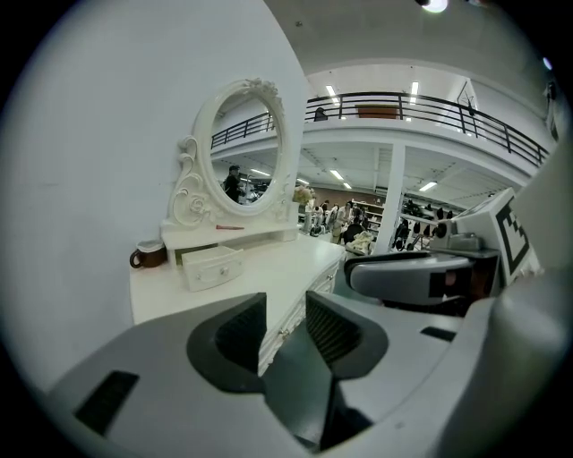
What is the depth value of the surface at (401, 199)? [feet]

Roughly 6.4ft.

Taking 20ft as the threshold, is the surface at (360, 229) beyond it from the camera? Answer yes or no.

No

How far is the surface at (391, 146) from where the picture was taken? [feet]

The camera is 6.2ft from the surface at (391, 146).

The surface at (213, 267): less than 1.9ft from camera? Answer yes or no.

Yes

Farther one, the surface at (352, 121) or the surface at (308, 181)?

It would be the surface at (308, 181).

